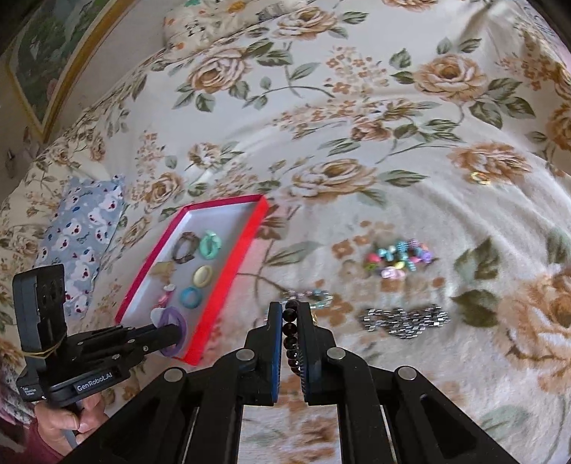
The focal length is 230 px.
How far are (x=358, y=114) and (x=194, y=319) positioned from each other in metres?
0.52

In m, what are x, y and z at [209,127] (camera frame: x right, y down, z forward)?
(-0.207, -0.288, 0.572)

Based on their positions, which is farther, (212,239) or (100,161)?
(100,161)

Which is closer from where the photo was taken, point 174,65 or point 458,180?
point 458,180

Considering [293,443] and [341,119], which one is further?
[341,119]

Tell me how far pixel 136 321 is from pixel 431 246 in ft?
1.50

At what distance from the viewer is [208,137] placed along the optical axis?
585mm

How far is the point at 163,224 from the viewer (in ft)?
1.81

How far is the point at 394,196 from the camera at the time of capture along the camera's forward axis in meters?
0.28

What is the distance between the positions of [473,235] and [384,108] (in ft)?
1.23

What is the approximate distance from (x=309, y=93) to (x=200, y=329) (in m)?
0.53

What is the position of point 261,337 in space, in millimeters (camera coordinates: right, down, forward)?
(-10, 43, 90)

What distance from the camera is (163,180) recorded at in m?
0.65

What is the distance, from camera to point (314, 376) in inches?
2.67

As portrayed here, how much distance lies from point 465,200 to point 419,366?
0.21 meters

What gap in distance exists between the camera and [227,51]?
468mm

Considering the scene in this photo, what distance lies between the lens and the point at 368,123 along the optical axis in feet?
1.39

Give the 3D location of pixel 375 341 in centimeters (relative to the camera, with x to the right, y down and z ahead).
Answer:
(8.0, 9.6, 17.9)

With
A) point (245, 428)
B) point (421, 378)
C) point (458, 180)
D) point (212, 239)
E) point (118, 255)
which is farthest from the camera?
point (118, 255)

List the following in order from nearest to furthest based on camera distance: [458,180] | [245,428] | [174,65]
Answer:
1. [245,428]
2. [458,180]
3. [174,65]

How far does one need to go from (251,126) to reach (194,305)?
45.8 cm

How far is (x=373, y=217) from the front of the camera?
0.28m

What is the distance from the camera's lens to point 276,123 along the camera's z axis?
54.6 centimetres
